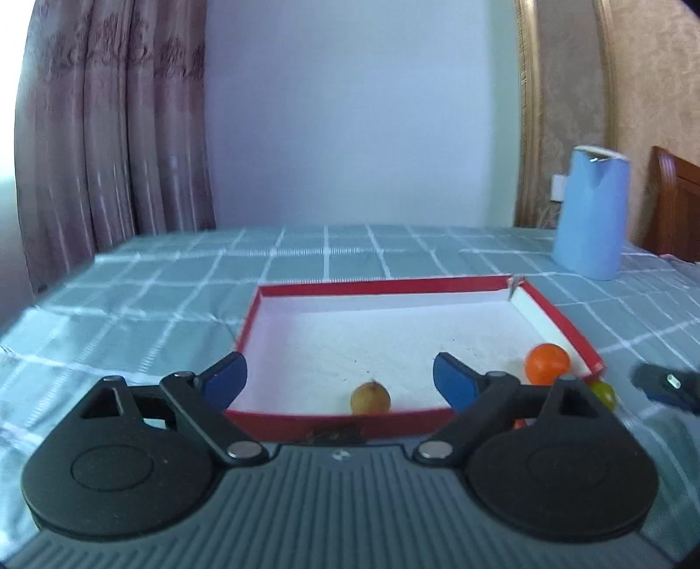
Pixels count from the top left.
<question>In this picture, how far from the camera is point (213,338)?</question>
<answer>30.8 cm.</answer>
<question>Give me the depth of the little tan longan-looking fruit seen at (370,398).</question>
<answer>20.9 cm.</answer>
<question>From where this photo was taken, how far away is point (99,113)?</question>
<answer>61.1 cm.</answer>
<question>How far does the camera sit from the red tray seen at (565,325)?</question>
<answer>27.1 cm.</answer>
